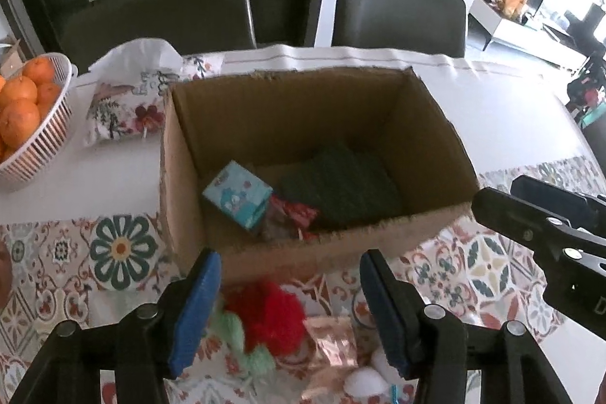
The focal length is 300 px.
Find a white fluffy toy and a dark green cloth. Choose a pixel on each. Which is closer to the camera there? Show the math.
White fluffy toy: pixel (366, 382), depth ~ 22.0 cm
Dark green cloth: pixel (342, 185), depth ~ 31.7 cm
Compare the depths: 22.0 < 31.7
Closer: white fluffy toy
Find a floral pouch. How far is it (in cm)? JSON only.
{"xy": [121, 113], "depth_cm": 33.7}
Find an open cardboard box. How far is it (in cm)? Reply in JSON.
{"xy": [438, 123], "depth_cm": 24.0}
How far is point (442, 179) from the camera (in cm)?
24.6
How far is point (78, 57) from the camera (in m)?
0.41
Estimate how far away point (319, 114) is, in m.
0.29
